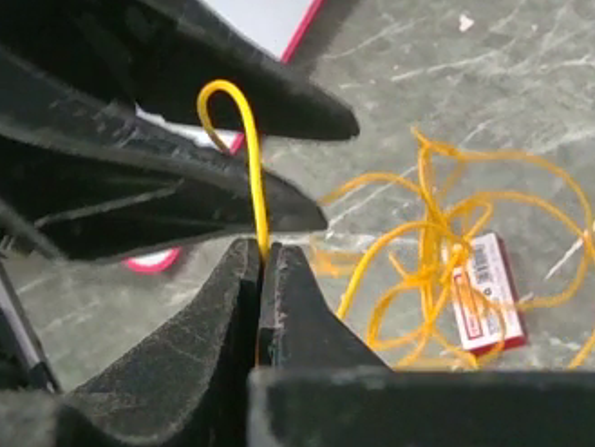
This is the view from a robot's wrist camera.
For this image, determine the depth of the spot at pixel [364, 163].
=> 58.9 centimetres.
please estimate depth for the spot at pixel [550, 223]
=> 50.8 centimetres.
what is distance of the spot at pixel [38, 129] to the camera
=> 18.0 centimetres.
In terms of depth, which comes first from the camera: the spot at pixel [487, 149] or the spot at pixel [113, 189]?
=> The spot at pixel [113, 189].
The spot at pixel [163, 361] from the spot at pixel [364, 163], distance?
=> 50.7 centimetres.
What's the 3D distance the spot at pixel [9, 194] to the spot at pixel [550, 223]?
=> 38.2 centimetres.
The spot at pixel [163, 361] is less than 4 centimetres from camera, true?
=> No.
